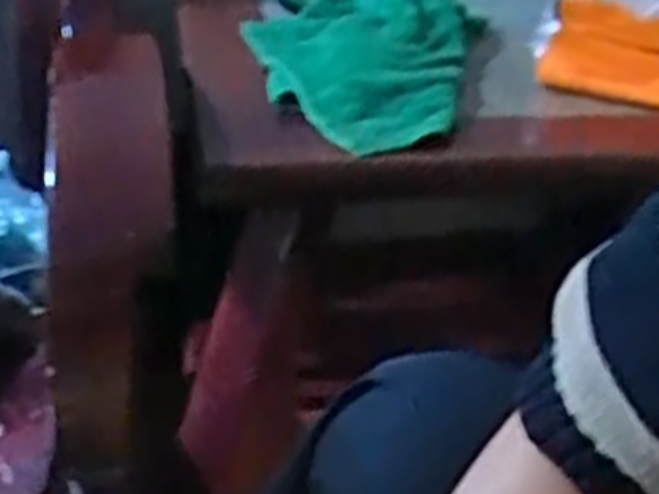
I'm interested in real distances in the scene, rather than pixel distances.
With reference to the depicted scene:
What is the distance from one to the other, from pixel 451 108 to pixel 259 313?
18.1cm

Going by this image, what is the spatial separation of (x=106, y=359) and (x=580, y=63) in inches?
15.30

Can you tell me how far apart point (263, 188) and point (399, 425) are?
27.1 centimetres

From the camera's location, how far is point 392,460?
0.536 meters

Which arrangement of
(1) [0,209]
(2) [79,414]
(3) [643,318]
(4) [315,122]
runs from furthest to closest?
1. (1) [0,209]
2. (4) [315,122]
3. (2) [79,414]
4. (3) [643,318]

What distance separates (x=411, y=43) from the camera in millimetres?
873

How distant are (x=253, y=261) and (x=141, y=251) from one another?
0.392 ft

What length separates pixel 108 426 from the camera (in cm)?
69.7

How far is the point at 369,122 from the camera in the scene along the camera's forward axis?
773mm

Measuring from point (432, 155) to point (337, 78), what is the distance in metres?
0.090

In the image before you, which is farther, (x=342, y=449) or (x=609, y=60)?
(x=609, y=60)

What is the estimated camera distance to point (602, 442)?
0.407m

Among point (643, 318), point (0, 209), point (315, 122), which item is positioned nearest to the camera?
point (643, 318)

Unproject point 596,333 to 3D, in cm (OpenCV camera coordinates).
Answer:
(8.6, 2.8, 40.1)

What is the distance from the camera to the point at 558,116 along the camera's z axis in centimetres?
86.2

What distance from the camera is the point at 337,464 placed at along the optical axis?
534mm

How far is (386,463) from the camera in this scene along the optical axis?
53.6 cm

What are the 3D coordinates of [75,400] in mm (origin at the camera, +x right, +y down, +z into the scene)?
(-141, 85, 666)

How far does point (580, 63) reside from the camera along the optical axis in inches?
33.13

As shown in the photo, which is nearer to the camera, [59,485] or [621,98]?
[59,485]

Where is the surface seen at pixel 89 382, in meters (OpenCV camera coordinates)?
(-0.133, 0.075, 0.665)

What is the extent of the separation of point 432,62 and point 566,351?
45.6 centimetres

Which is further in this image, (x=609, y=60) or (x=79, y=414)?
(x=609, y=60)
